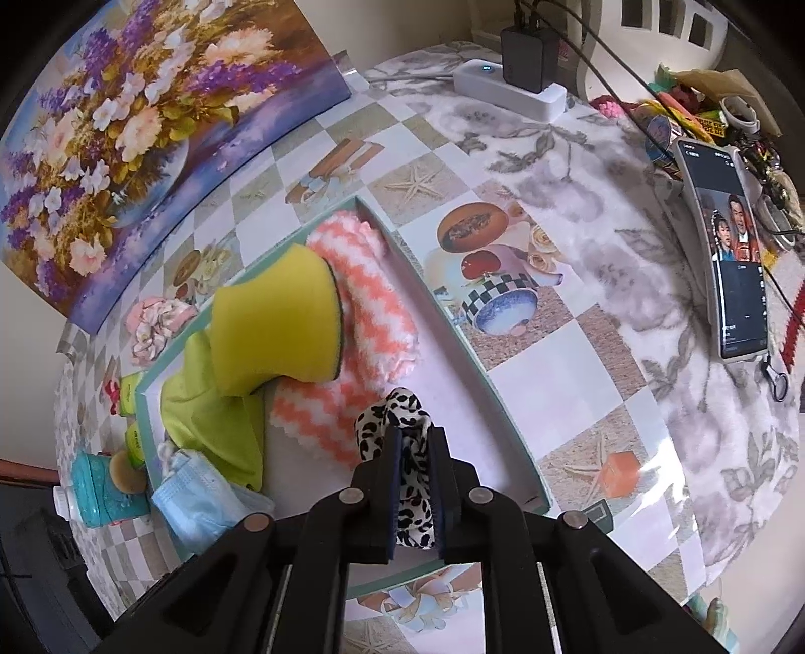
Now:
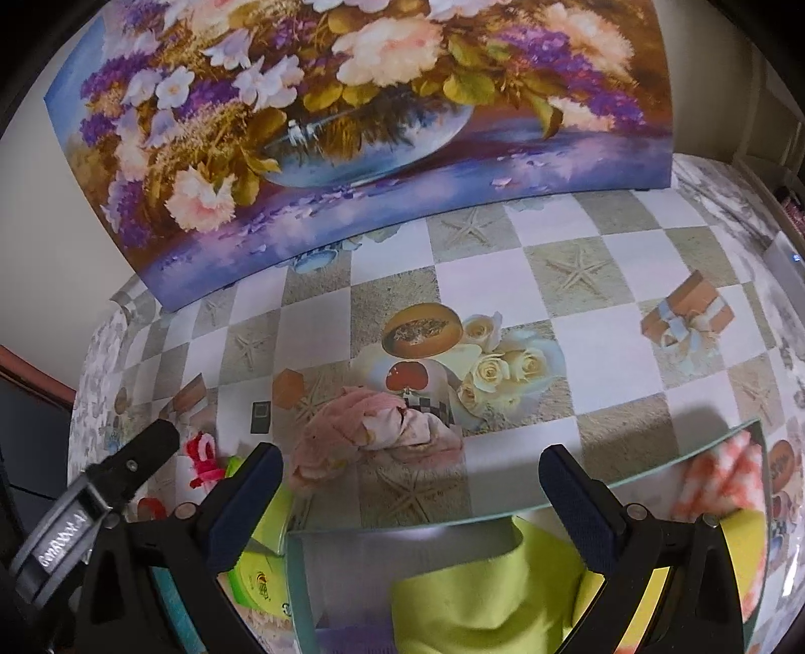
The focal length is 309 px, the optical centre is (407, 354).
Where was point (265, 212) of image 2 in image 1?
[119, 245]
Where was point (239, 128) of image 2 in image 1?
[91, 207]
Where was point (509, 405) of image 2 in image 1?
[215, 279]
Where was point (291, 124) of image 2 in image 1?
[113, 194]
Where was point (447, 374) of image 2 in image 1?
[194, 282]
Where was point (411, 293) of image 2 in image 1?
[185, 251]
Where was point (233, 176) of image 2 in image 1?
[97, 234]
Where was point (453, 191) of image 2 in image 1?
[200, 186]
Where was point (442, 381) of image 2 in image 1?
[192, 286]
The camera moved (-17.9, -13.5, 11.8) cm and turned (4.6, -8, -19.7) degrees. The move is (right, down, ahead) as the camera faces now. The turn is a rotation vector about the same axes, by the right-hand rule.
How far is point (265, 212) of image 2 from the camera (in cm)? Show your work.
Match in image 1: (119, 245)
Lens distortion: too large to triangulate
Estimated depth ≈ 23.0 cm
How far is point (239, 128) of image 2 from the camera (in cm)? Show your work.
Match in image 1: (91, 207)
Lens distortion: too large to triangulate
Estimated depth ≈ 16.7 cm
